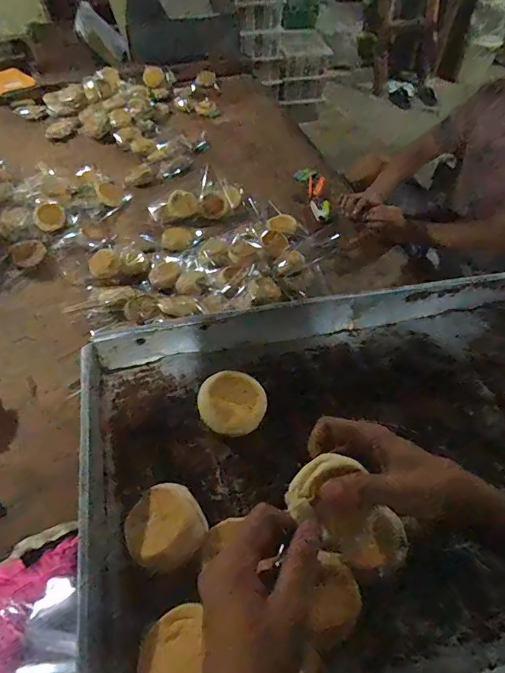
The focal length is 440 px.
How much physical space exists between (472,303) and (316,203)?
0.656m

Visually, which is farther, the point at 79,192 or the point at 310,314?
the point at 79,192

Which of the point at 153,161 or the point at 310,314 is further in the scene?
the point at 153,161

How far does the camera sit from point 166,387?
536mm

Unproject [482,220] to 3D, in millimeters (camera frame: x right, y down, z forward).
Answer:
(650, -327, 1238)

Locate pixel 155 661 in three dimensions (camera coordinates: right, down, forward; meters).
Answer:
(-0.076, 0.255, 0.343)

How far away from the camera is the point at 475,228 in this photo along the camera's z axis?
127.8 cm

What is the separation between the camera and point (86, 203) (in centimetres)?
121.3

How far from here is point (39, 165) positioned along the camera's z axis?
130.3 centimetres

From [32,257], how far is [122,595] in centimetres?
93.3

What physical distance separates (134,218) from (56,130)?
1.954 feet

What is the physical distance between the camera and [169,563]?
392mm

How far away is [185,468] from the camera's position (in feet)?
1.570

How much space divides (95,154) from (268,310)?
1148 mm

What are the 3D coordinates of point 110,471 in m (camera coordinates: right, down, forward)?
(-0.153, 0.145, 0.470)

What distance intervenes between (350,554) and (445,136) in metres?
1.232

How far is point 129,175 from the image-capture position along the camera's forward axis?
1321mm

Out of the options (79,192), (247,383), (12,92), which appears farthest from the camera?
(12,92)

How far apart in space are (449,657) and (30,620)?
1.593ft

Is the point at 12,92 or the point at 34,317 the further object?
the point at 12,92

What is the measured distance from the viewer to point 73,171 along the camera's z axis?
4.146ft

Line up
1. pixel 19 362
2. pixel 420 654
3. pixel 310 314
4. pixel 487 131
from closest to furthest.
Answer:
pixel 420 654
pixel 310 314
pixel 19 362
pixel 487 131

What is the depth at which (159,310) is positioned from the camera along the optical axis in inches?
36.71
